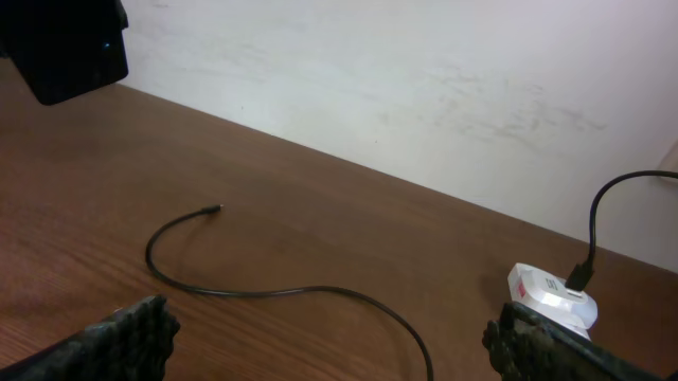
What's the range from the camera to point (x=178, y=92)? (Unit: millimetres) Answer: Close to 690 millimetres.
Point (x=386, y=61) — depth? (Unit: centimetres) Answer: Around 55.9 centimetres.
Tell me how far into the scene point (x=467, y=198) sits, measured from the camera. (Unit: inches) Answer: Point (x=467, y=198) sits about 24.4 inches away.
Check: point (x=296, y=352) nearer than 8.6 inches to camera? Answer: Nope
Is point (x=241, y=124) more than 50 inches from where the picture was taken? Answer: Nope
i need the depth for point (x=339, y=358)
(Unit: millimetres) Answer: About 283 millimetres.
